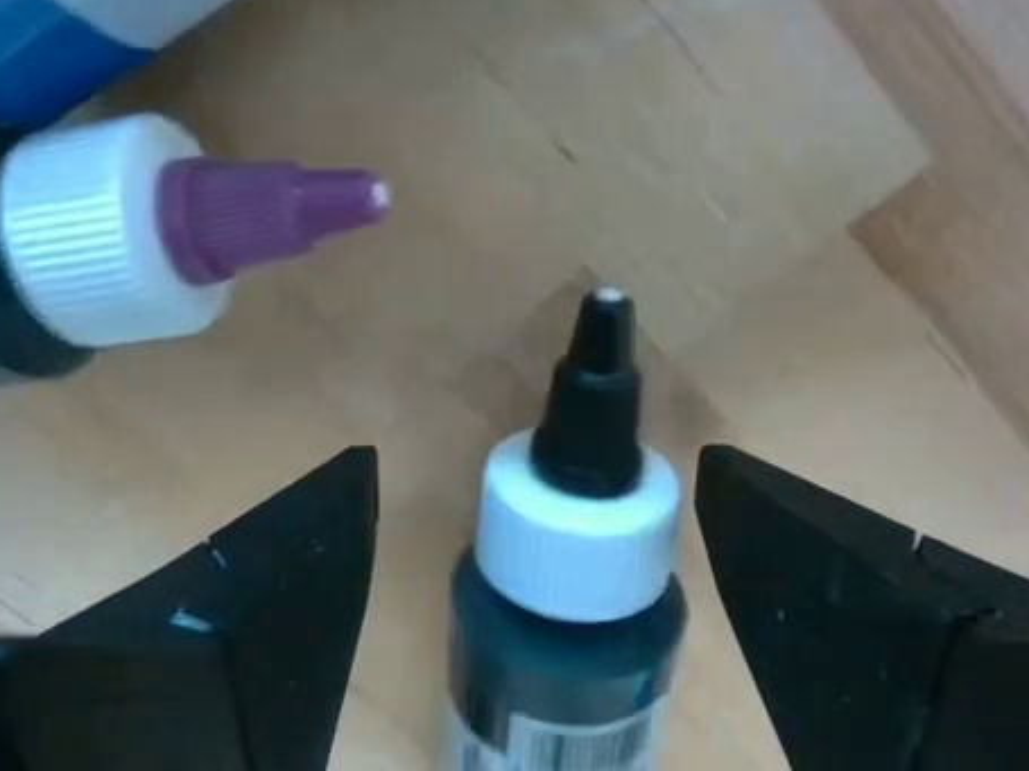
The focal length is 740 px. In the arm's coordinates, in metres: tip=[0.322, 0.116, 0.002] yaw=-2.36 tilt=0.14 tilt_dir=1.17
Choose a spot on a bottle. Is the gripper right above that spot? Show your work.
Bottle: pixel (571, 613)
Spot straight below the gripper: (556, 488)
Gap right in the image ≈ 0.003 m
Gap up in the image ≈ -0.007 m
Image right, in the arm's axes = (cos(yaw), sin(yaw)) = (cos(-2.36), sin(-2.36)) = (-0.710, -0.704)
Image up, in the arm's axes = (-sin(yaw), cos(yaw)) = (0.704, -0.710)
Move = gap right × image right + gap up × image up = 0.003 × (-0.710, -0.704) + (-0.007) × (0.704, -0.710) = (-0.007, 0.003) m
Goal = tip + move = (0.322, 0.116) + (-0.007, 0.003) = (0.315, 0.119) m
Length of the move = √((-0.007)² + 0.003²) = 0.008 m
Lined up (within 0.02 m)? 0.008 < 0.02, so yes
